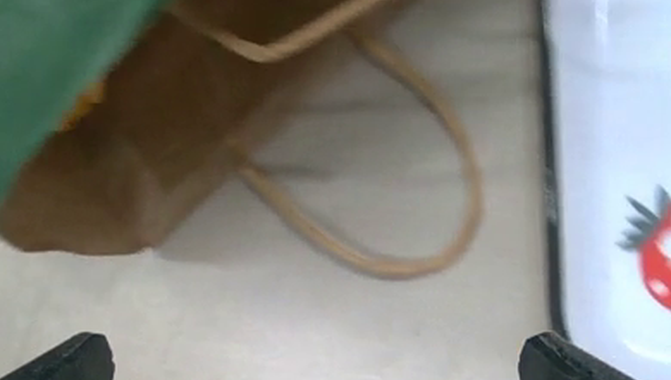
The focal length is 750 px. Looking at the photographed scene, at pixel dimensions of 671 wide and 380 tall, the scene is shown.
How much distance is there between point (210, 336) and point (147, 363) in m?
0.038

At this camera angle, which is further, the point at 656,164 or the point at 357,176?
the point at 357,176

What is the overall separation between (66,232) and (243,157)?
0.300 ft

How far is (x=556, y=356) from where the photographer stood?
0.129 m

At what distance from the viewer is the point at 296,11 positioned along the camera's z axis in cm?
32.8

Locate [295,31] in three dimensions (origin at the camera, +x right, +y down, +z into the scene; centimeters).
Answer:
(-1.8, -6.7, 32.8)

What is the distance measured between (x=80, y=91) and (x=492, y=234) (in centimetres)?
17.0

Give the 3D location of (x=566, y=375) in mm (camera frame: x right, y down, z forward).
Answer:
(39, 31, 122)

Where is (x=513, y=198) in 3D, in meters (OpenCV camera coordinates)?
(0.073, 0.004, 0.307)

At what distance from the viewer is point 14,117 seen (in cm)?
24.1

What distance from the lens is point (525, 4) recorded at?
0.311 metres

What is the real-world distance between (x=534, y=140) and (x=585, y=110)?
0.074ft

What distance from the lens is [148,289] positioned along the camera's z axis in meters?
0.358

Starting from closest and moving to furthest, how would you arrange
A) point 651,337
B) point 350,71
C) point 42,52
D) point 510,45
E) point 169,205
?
point 42,52 < point 651,337 < point 510,45 < point 350,71 < point 169,205

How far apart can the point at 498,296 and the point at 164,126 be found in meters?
0.174

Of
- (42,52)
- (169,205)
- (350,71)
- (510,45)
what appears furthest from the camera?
(169,205)

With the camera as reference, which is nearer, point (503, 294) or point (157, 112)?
point (503, 294)

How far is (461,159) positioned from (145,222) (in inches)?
6.00

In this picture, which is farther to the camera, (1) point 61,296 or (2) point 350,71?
(1) point 61,296

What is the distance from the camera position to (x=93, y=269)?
36.9 cm

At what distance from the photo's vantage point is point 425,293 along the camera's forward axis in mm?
316

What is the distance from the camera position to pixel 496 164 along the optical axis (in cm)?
31.0

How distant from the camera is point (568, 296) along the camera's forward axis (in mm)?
296
